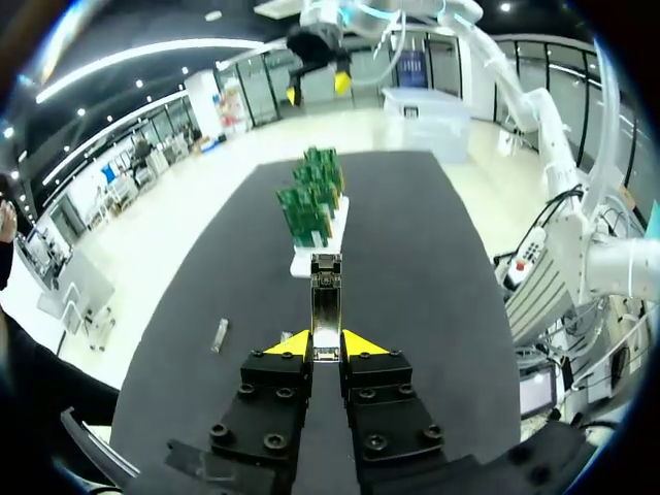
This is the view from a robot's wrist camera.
1. I want the one farther from the camera, the green port boards located at column 309, row 196 or the module located at column 326, row 305.
green port boards
2. Camera distance of the point at column 256, row 125, in feet? Number only.
16.6
3. Tell me how far it is between the green port boards located at column 309, row 196 and the point at column 194, row 283. In feet, please. Number only.
1.1
4. What distance is the point at column 325, row 141 from the camera at, in feet? Number only.
10.7
